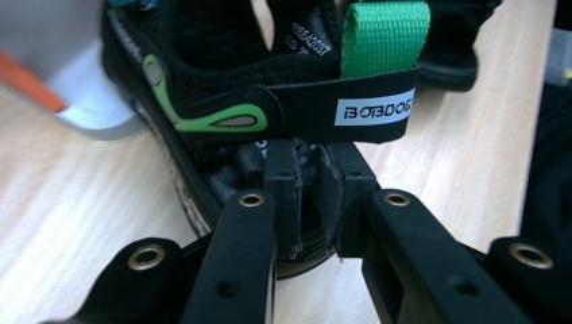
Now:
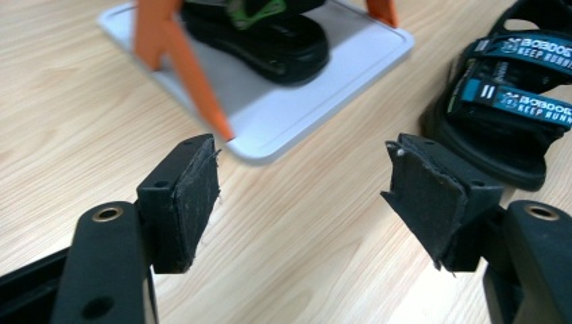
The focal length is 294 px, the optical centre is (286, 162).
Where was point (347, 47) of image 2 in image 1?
out of view
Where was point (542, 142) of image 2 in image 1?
[472, 26]
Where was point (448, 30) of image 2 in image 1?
out of view
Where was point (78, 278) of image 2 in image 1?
on the gripper
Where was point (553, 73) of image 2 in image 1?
out of view
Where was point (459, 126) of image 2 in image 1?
hidden
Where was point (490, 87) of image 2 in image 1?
out of view
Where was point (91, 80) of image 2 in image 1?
out of view
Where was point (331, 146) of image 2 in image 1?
hidden
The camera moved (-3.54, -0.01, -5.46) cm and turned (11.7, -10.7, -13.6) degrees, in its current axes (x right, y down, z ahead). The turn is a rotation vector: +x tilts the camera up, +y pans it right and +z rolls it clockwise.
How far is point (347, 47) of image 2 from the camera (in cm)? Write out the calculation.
Match in image 1: out of view, so can't triangulate
Depth: about 30.5 cm
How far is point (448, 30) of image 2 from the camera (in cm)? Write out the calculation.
Match in image 1: out of view, so can't triangulate
Depth: about 35.7 cm
